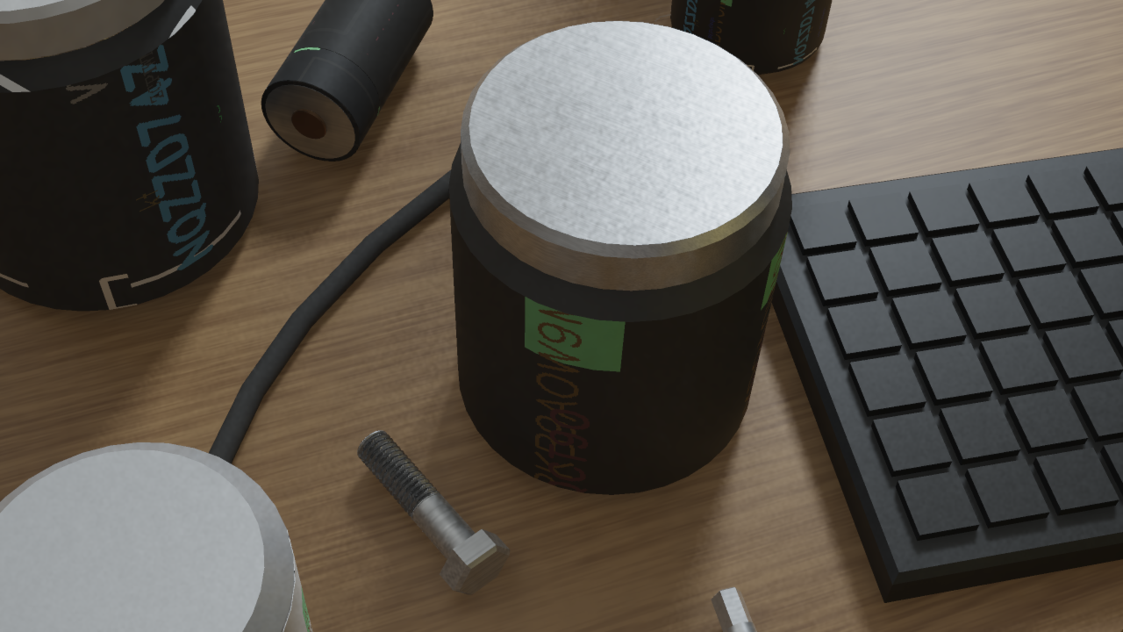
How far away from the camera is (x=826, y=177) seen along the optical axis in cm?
46.1

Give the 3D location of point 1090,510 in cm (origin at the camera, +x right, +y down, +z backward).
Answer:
(13.5, 5.0, -37.3)

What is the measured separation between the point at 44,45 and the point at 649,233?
0.150 metres

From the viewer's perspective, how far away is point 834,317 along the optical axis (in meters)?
0.405

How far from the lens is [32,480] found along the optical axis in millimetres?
234

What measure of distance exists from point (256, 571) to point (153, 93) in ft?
0.590

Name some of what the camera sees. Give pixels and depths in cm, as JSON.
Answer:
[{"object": "jar", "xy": [615, 252], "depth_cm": 31.0}, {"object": "battery", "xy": [343, 74], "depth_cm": 43.9}]

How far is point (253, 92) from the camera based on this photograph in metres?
0.477

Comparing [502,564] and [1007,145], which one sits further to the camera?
[1007,145]

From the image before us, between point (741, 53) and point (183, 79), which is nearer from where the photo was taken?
point (183, 79)

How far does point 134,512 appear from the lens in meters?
0.229

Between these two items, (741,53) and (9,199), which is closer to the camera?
(9,199)

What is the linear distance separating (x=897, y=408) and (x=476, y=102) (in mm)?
142

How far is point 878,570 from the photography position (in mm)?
369

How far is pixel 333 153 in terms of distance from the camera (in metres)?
0.454

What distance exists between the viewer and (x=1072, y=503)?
0.370 m

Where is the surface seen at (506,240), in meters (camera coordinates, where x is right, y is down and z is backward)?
(-0.012, -0.017, -0.322)

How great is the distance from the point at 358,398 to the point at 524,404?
6.5 cm
